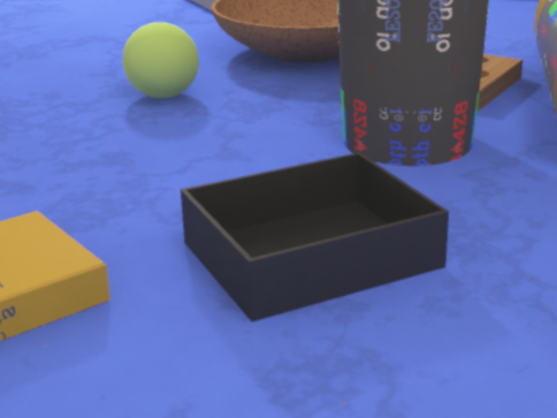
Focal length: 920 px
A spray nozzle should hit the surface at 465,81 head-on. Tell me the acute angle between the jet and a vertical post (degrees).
87
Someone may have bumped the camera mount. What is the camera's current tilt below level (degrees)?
25
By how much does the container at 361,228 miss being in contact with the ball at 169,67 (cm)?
14.6
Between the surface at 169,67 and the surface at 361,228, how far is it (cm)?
17.2
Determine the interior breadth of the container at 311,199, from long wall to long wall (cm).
5.8
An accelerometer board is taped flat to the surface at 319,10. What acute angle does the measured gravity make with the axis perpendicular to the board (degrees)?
41
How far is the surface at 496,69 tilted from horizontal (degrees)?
1
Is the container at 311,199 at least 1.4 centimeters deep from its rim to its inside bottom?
Yes
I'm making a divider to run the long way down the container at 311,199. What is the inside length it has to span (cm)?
7.1
